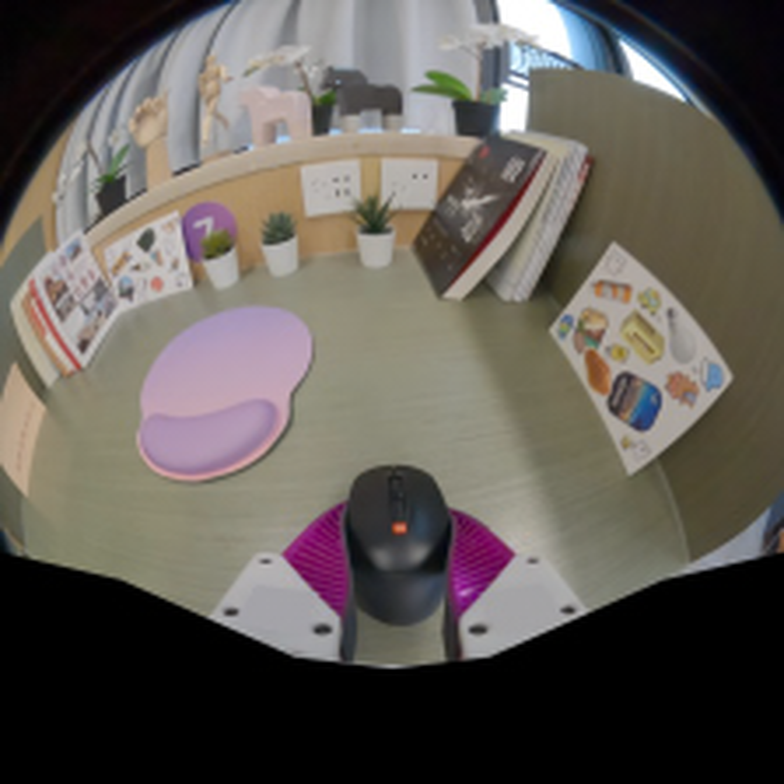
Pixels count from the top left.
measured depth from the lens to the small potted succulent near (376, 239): 15.9 inches
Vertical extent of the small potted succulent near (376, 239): 4.1 inches
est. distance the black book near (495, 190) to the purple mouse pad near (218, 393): 15.6 inches
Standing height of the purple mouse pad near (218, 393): 1.0 inches
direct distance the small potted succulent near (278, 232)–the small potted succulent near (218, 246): 4.0 inches
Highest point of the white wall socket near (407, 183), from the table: 6.4 inches
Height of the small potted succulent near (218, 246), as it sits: 3.5 inches
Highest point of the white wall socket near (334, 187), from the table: 6.0 inches
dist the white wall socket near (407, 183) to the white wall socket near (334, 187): 4.5 inches
